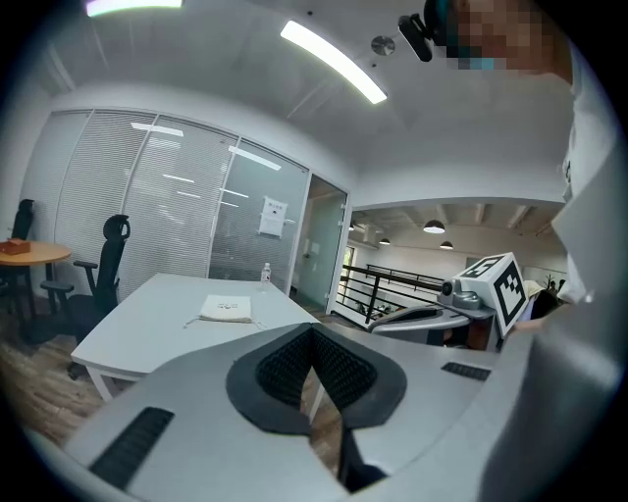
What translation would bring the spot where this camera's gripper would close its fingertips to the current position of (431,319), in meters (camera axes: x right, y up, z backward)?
(0.118, -0.018, -0.012)

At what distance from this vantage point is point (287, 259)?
208.1 centimetres

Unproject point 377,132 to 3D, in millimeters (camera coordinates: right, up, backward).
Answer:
(1257, 2267, -2235)

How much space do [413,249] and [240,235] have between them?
456.3 centimetres

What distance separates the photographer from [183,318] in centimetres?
48.4

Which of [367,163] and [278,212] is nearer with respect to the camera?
[278,212]

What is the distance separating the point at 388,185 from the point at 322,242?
1550mm

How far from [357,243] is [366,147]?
2599mm

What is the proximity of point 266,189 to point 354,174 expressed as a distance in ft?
6.12

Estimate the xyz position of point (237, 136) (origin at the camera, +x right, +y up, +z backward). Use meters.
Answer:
(-0.920, 1.440, -1.465)

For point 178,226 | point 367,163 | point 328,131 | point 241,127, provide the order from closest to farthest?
point 178,226, point 241,127, point 328,131, point 367,163

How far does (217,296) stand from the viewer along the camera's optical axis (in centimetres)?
78.7

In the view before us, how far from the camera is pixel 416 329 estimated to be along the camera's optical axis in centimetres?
11.5

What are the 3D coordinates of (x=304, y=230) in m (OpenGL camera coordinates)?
(-0.130, 0.394, -2.826)

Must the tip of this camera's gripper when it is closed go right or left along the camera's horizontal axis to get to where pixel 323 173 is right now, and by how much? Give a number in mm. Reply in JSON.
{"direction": "right", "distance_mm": 189}

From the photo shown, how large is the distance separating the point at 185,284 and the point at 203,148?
5.099 ft

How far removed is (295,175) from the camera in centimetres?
200.5

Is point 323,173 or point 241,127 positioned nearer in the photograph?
point 241,127

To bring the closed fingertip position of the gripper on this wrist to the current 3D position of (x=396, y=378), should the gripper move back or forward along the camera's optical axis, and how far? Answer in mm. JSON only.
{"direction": "back", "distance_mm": 68}

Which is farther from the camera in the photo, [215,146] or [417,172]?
[417,172]

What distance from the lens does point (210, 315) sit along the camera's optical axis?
0.56m

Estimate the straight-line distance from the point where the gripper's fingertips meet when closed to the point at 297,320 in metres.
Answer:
0.71

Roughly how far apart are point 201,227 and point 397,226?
15.643 feet

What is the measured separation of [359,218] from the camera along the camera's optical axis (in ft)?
13.02

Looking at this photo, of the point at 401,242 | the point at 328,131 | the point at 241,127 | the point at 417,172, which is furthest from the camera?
the point at 401,242

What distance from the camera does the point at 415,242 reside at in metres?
3.81

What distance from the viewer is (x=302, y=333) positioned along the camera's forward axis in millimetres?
96
